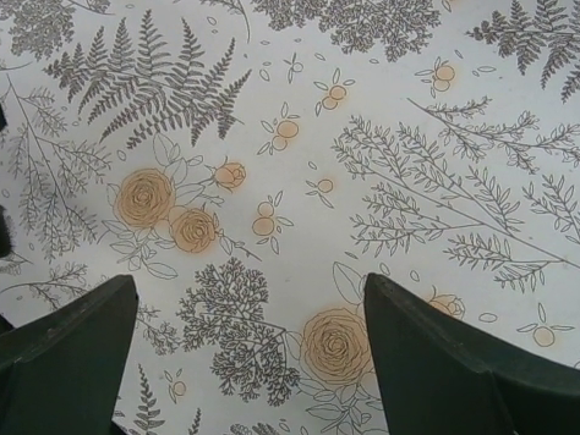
proximity winner the spot at pixel <114, 284> vs the spot at pixel <260, 192>	the spot at pixel <114, 284>
the spot at pixel <346, 429> range from camera	24.1 cm
the spot at pixel <458, 291> depth (from camera)	24.9 cm
the spot at pixel <311, 422> observed depth	24.5 cm
lens-to-spot at pixel <163, 378> distance	26.4 cm
the spot at pixel <493, 264> camera range	25.0 cm
